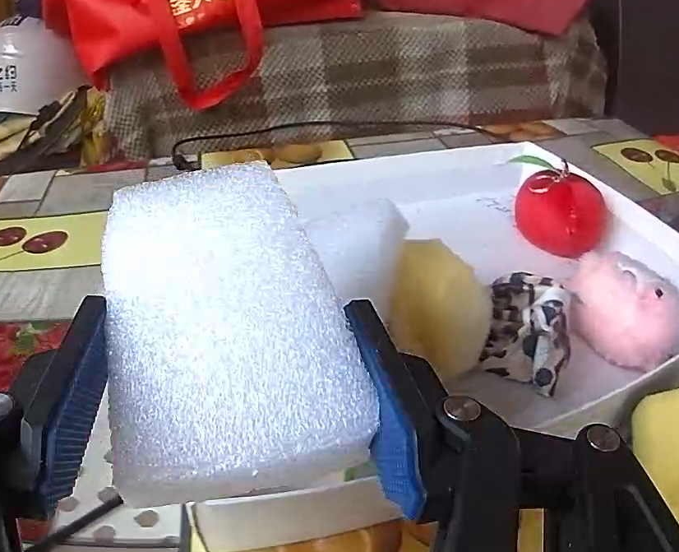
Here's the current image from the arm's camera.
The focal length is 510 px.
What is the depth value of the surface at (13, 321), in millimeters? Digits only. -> 267
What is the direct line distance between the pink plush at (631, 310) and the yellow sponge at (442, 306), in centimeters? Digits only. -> 10.5
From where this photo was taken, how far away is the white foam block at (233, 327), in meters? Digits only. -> 0.107
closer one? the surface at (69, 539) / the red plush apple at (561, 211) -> surface at (69, 539)
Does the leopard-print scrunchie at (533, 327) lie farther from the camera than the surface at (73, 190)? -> no
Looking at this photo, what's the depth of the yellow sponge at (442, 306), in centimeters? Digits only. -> 20.0
